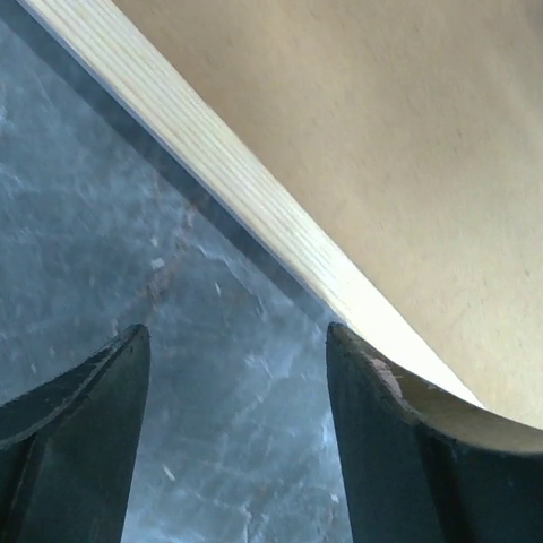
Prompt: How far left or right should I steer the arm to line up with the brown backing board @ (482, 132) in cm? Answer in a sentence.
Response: Seen from the wrist camera, the brown backing board @ (482, 132) is offset from the fingertips by 8.2 cm to the right.

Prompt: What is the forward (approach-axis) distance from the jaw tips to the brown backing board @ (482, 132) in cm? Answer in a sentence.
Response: For the fingertips to be even with the brown backing board @ (482, 132), the arm must advance 5.7 cm.

